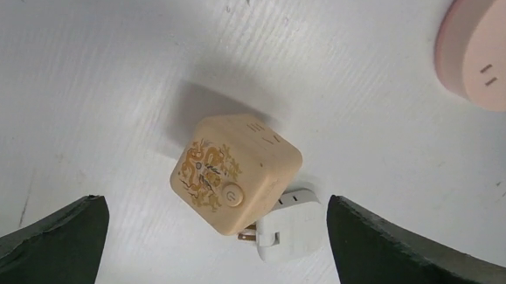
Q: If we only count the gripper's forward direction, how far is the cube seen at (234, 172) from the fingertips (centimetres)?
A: 4.9 cm more.
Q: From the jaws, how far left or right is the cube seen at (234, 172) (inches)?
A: 0.4 in right or so.
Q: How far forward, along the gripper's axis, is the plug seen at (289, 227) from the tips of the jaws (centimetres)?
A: Approx. 7.4 cm.
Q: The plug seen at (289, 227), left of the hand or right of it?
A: Confirmed: right.
